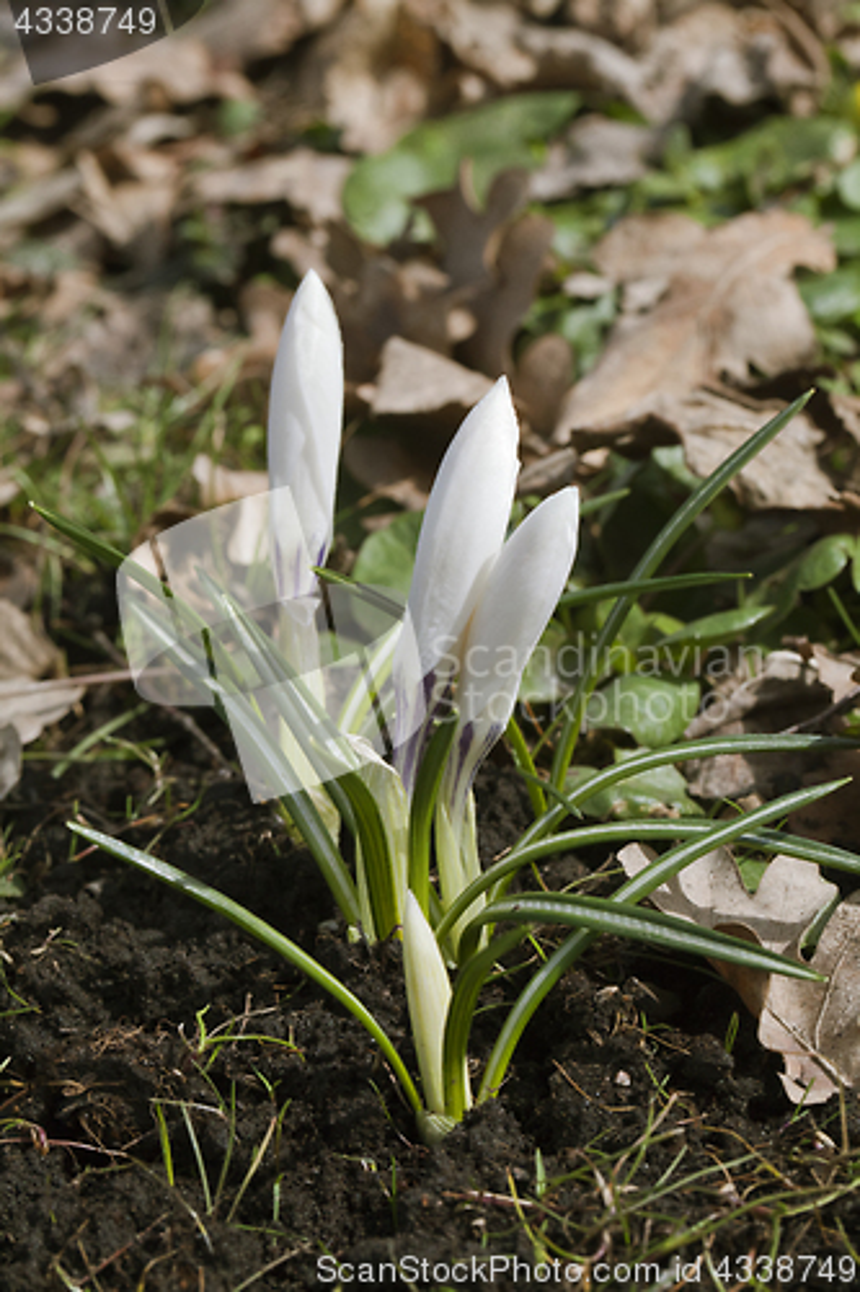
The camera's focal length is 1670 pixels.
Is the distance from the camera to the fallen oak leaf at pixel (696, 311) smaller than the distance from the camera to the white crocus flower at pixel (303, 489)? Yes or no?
No.
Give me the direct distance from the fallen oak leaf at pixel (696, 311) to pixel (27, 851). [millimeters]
209 mm.
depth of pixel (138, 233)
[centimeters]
54.9 cm.
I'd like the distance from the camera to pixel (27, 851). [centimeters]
30.6 cm.
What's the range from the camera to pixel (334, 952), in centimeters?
26.1 cm.
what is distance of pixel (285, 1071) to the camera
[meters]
0.250 m.
